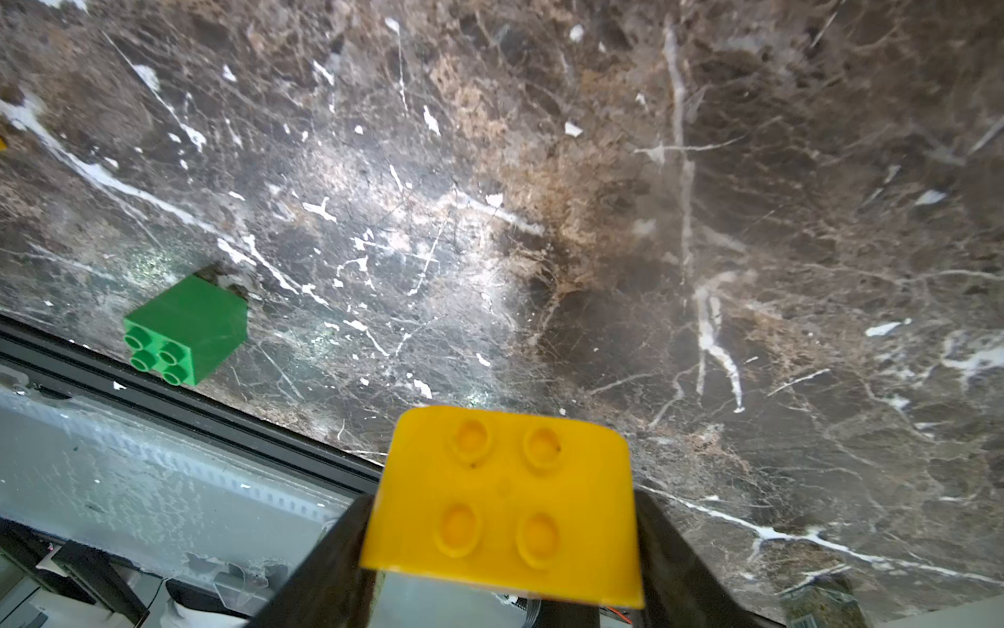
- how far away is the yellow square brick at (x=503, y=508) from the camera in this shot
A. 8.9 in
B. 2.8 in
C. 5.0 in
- B. 2.8 in
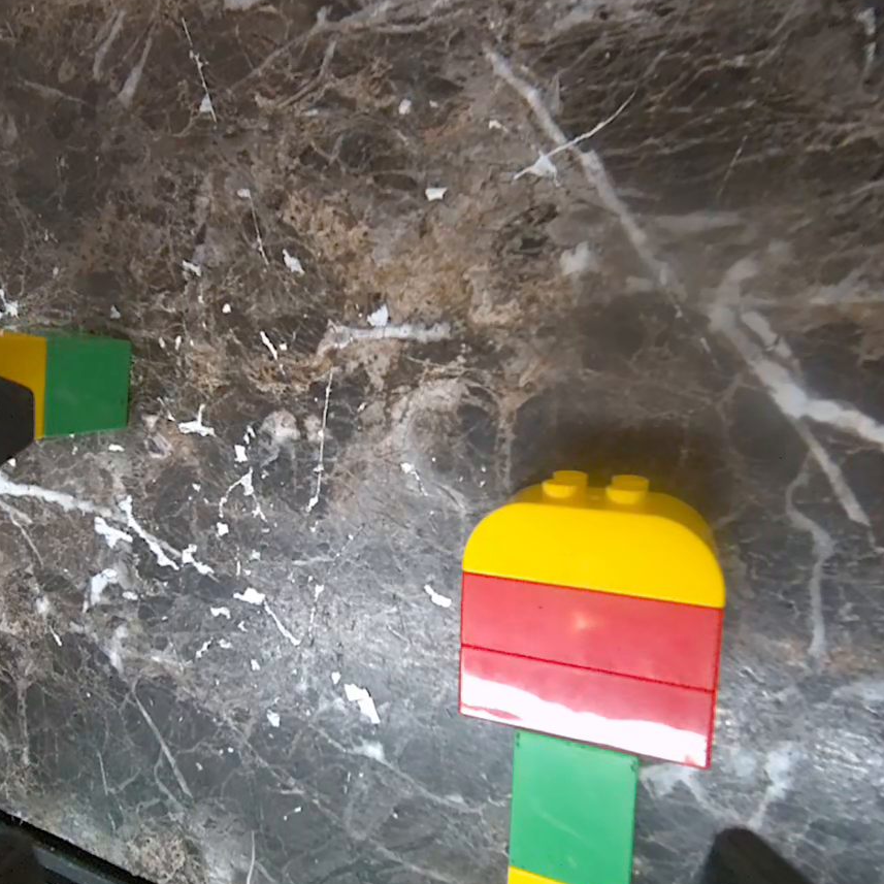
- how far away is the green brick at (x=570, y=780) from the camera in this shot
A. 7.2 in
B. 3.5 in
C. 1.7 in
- A. 7.2 in
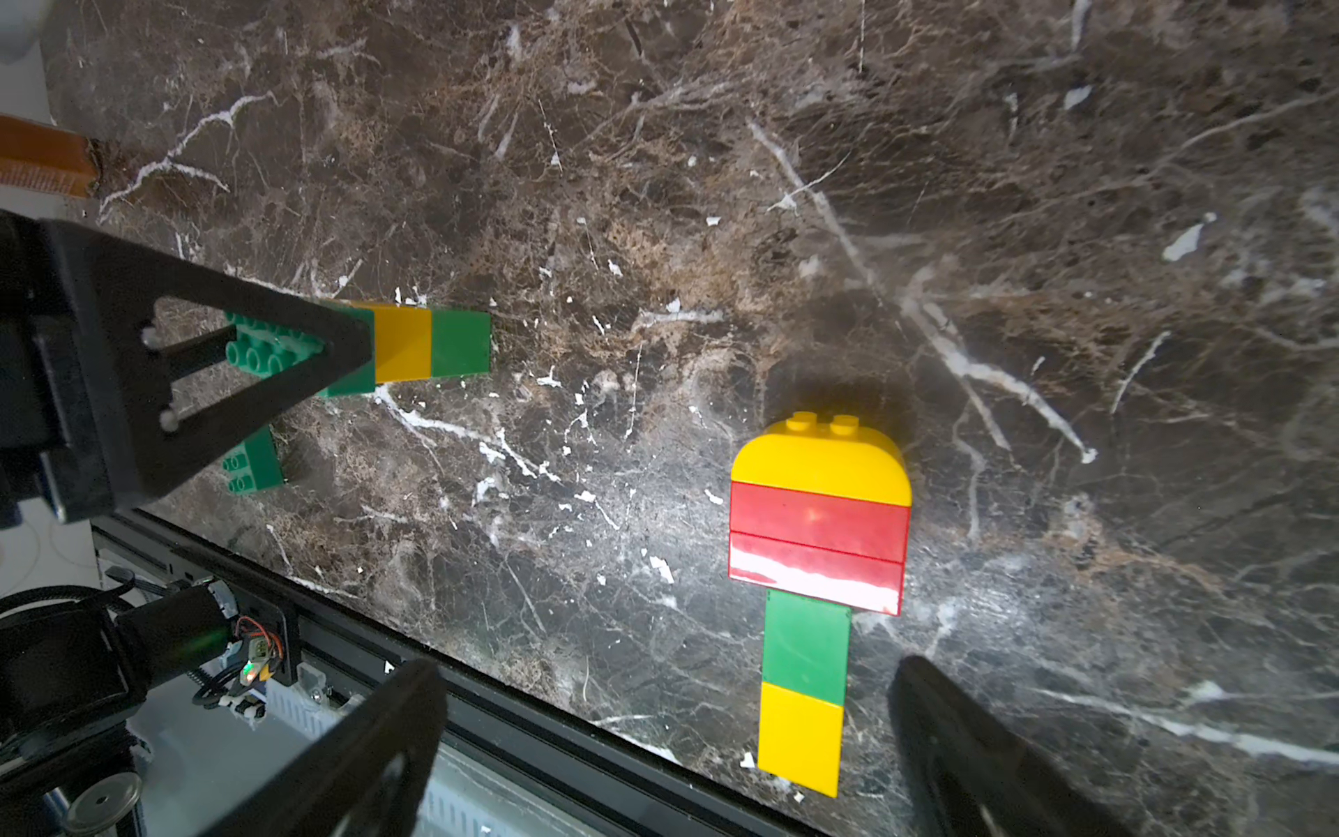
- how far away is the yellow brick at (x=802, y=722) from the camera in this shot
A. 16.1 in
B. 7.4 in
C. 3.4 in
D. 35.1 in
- B. 7.4 in
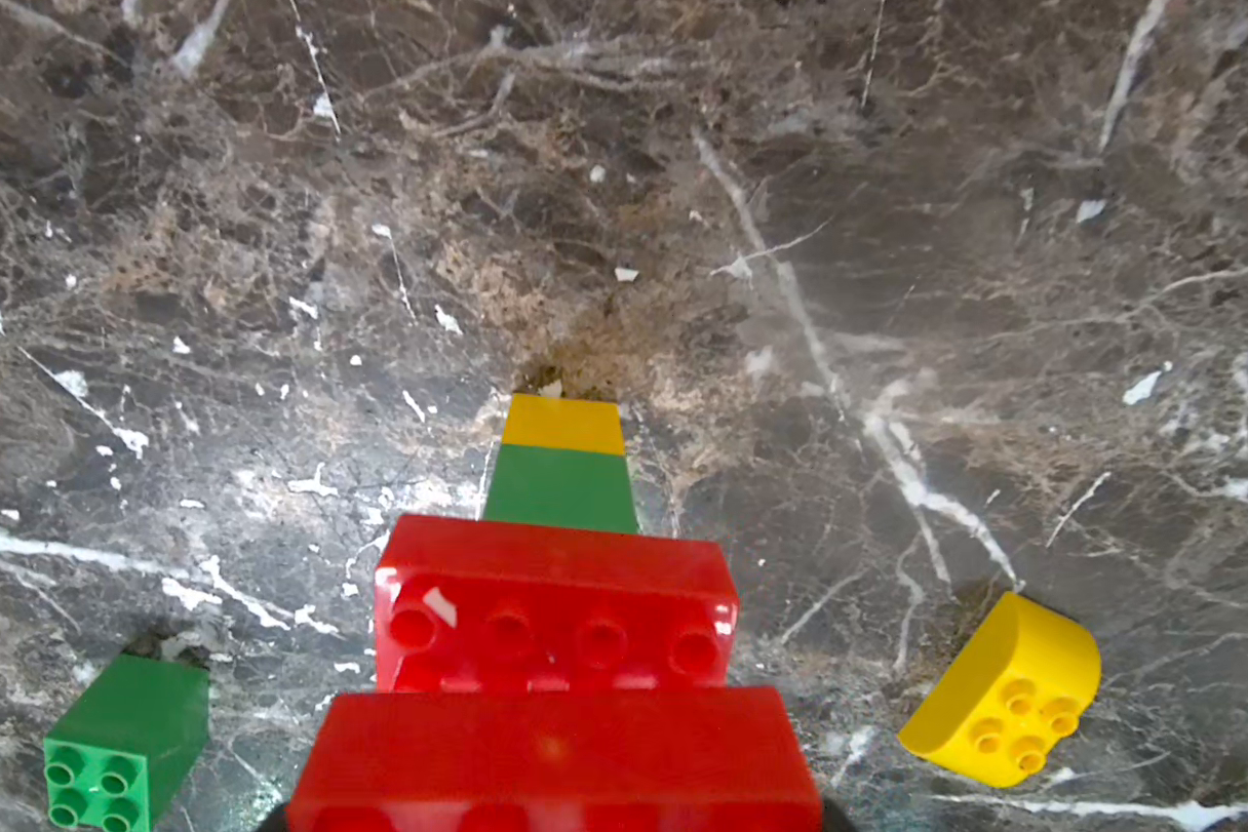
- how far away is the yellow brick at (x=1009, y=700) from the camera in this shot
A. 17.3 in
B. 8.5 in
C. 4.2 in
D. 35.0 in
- B. 8.5 in
